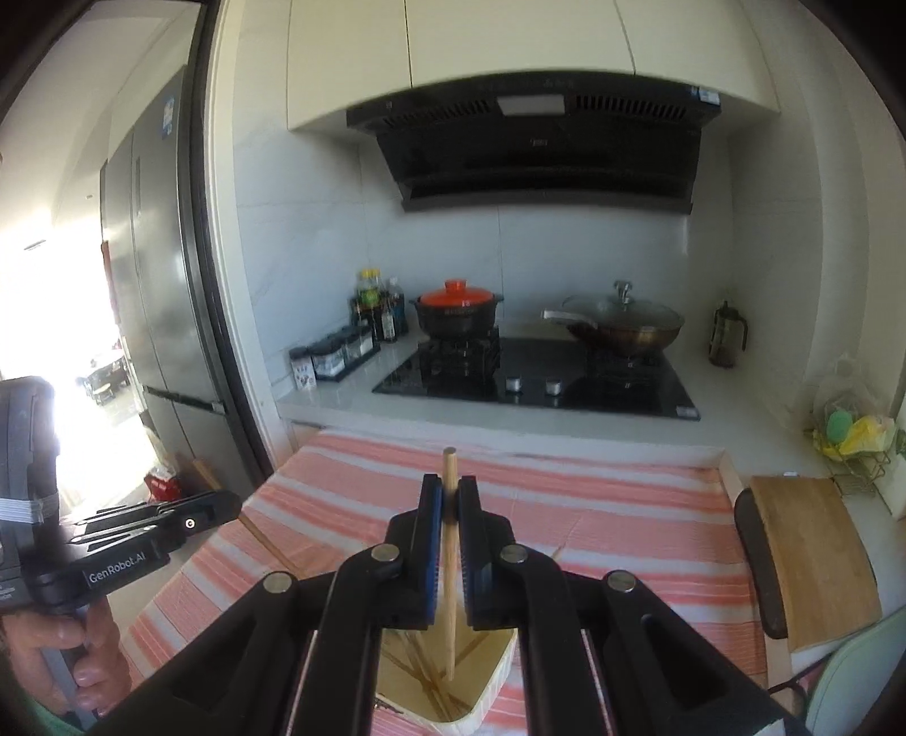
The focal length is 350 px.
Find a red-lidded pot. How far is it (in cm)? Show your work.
Position in the image: (454, 312)
Opposite edges: (417, 309), (495, 309)
Span in the image = 495 - 417 = 78 px
Actual span ~ 20.0 cm
Depth = focal length * actual span / span in the image = 350 * 20.0 / 78 = 89.7 cm
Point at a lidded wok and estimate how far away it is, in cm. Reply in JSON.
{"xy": [622, 326], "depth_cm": 64.9}
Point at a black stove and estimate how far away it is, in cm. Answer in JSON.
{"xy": [538, 380], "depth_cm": 81.3}
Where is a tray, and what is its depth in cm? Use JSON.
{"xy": [498, 676], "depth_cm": 21.1}
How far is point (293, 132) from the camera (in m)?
0.70
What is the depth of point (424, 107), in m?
0.61
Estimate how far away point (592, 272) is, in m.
0.98
